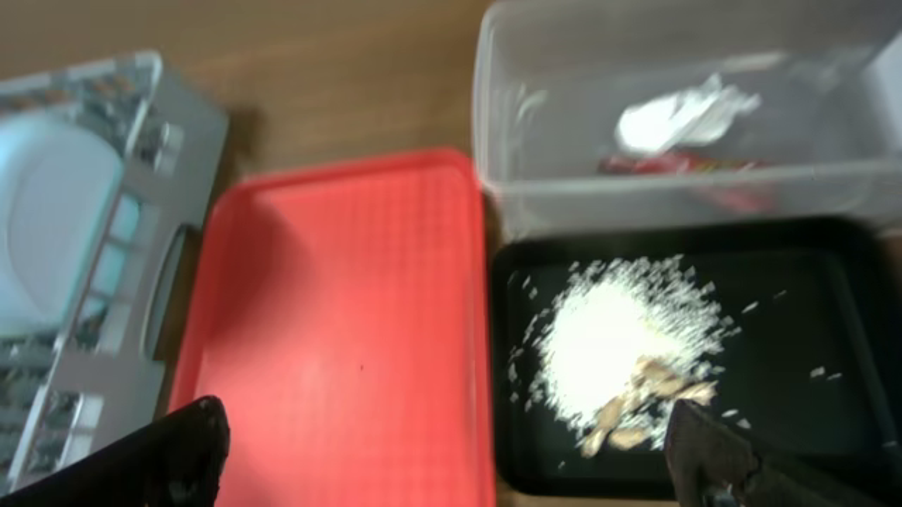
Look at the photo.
In the left-right direction, the black tray at column 828, row 326 is displaced from the claw by 27.2cm right.
The lateral correction needed for the red tray at column 333, row 347 is to the left.
Counting only the direction the gripper points, the black tray at column 828, row 326 is ahead of the jaw tips by 20.4cm.
